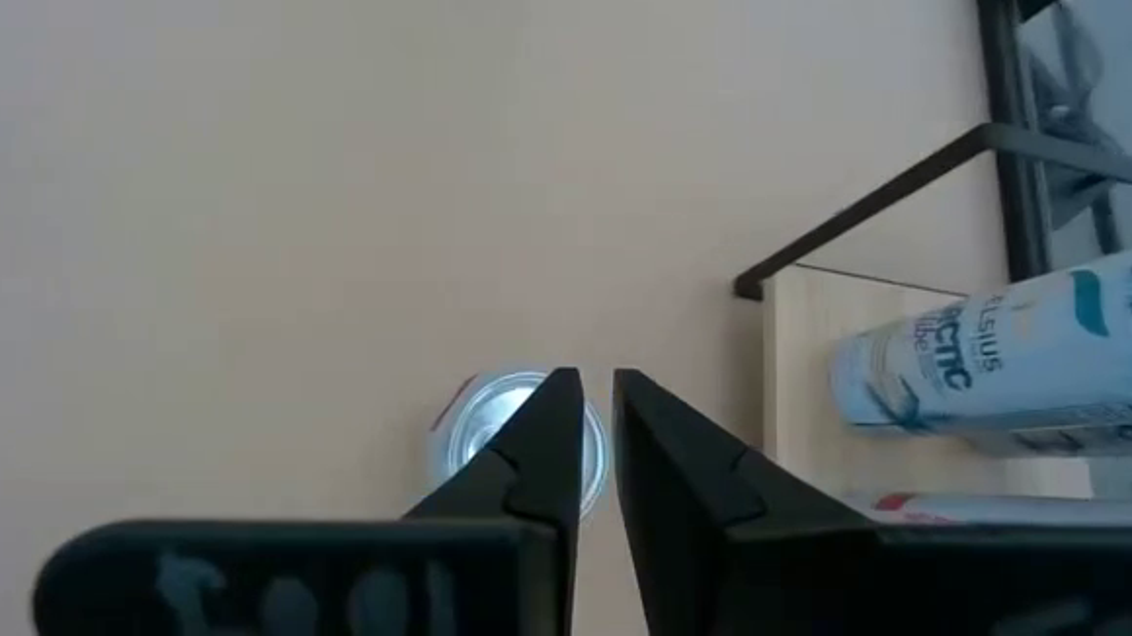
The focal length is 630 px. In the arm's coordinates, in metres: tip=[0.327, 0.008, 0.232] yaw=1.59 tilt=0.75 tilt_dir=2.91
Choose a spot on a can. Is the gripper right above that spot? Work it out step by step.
Can: at (1023, 361)
Going straight down, the gripper lands at: (456, 479)
Gap right in the picture ≈ 0.189 m
Gap up in the picture ≈ 0.034 m
Picture right, in the arm's axes = (cos(yaw), sin(yaw)) = (cos(1.59), sin(1.59)) = (-0.019, 1.000)
Picture up, in the arm's axes = (-sin(yaw), cos(yaw)) = (-1.000, -0.019)
Move = gap right · picture right + gap up · picture up = 0.189 · (-0.019, 1.000) + 0.034 · (-1.000, -0.019) = (-0.038, 0.188) m
New position = tip + move = (0.327, 0.008) + (-0.038, 0.188) = (0.289, 0.196) m
Distance to move = √((-0.038)² + 0.188²) = 0.192 m
Lined up (within 0.02 m)? 0.192 ≥ 0.02, so no
